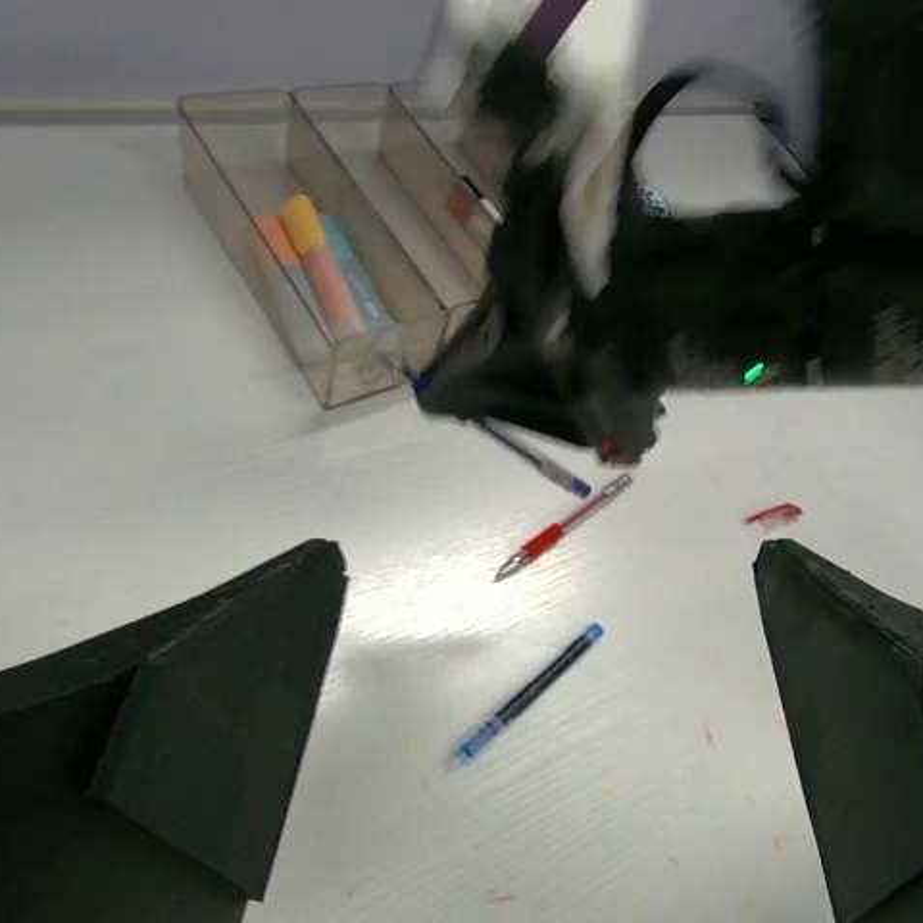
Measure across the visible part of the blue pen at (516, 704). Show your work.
True size ~ 11.4 cm
Opposite edges: (458, 760), (601, 626)
Apparent size = sqrt((601 - 458)**2 + (760 - 626)**2) = 196 px
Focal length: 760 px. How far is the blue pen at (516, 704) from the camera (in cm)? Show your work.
Distance = focal length * true size / apparent size = 760 * 11.4 / 196 = 44.2 cm
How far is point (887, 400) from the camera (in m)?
0.692
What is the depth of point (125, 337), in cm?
44.6
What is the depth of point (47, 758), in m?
0.067
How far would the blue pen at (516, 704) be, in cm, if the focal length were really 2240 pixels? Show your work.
Distance = focal length * true size / apparent size = 2240 * 11.4 / 196 = 130.3 cm
